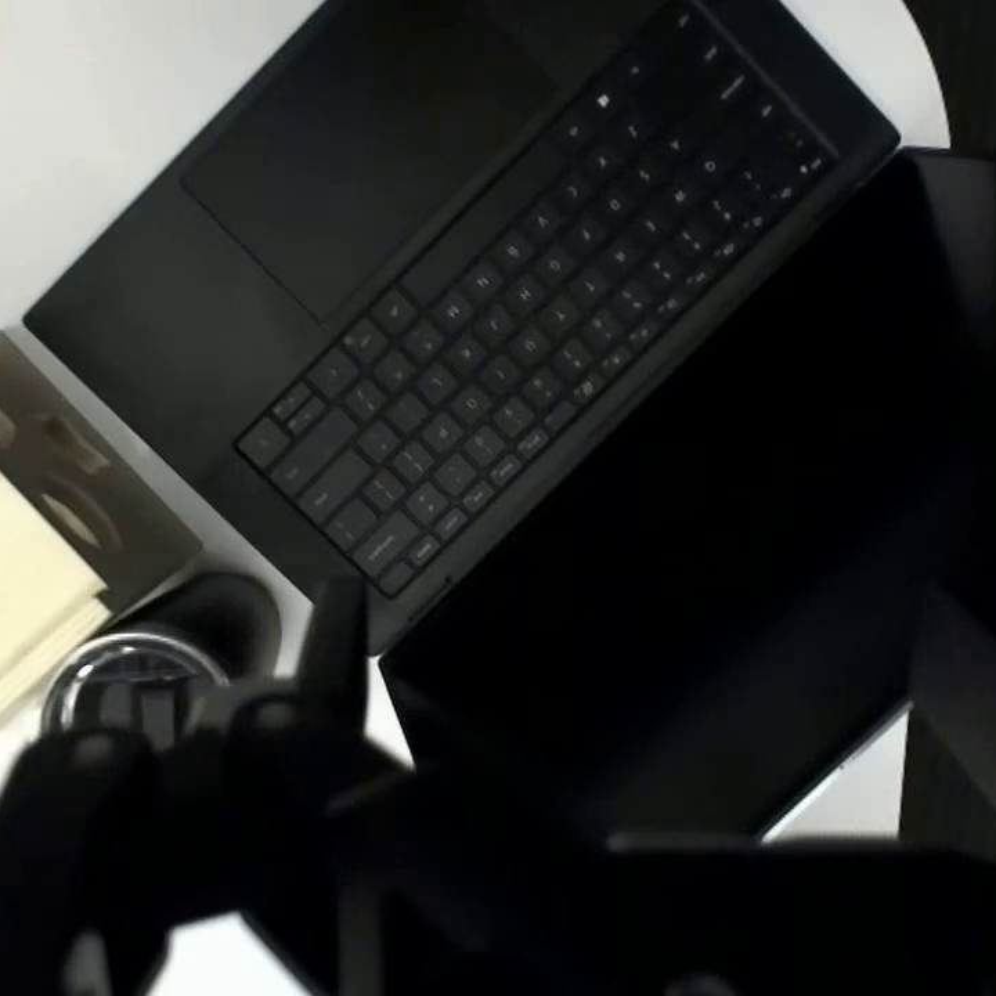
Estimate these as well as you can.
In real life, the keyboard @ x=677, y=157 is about 28 centimeters long.
